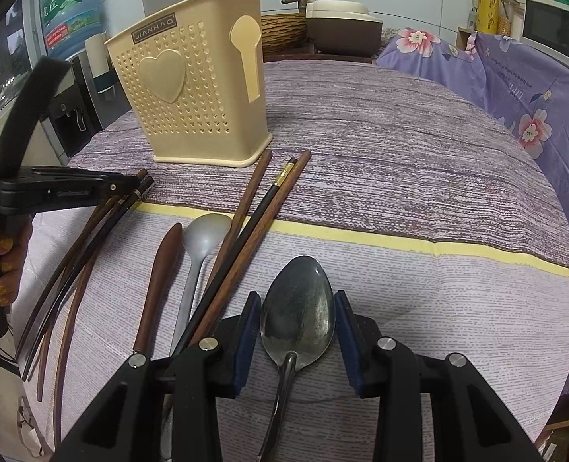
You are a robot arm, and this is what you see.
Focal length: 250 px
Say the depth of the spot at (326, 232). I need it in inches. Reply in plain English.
Relative to the camera, the spot at (326, 232) sits at a depth of 6.2 inches.

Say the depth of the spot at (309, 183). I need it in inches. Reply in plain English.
Relative to the camera, the spot at (309, 183) sits at a depth of 7.5 inches.

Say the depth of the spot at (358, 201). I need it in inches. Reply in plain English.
Relative to the camera, the spot at (358, 201) sits at a depth of 6.8 inches.

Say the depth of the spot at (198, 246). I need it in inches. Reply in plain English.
Relative to the camera, the spot at (198, 246) sits at a depth of 6.2 inches.

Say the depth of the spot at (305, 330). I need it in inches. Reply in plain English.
Relative to the camera, the spot at (305, 330) sits at a depth of 4.1 inches.

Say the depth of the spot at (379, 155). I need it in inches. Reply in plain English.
Relative to the camera, the spot at (379, 155) sits at a depth of 8.2 inches.

